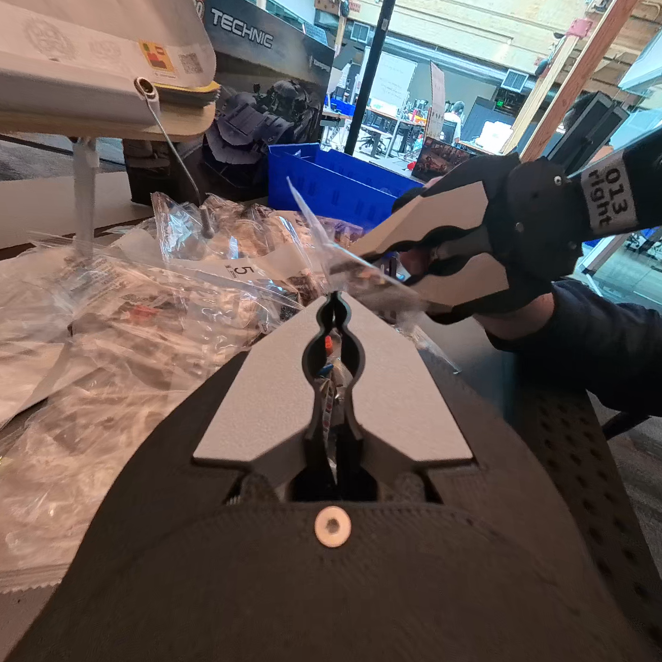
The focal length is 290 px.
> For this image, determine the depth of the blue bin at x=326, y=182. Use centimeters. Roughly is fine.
49
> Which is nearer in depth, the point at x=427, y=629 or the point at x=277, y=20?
point at x=427, y=629
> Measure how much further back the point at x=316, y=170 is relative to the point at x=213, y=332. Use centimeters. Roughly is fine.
24
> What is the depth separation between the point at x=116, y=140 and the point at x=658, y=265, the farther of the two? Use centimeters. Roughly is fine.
123
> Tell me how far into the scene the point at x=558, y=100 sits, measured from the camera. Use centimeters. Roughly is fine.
278
